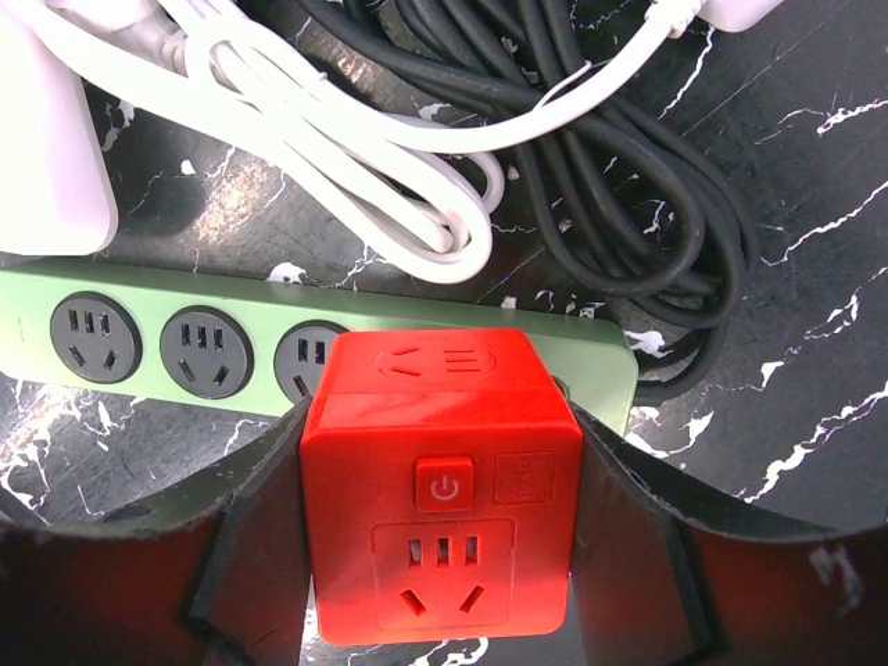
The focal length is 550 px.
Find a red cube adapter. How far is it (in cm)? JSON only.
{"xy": [441, 440], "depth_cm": 10.6}
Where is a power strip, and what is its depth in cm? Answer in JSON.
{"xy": [587, 357], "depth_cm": 18.5}
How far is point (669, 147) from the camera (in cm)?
17.6
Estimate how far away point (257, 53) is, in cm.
16.6
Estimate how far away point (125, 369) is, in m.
0.207
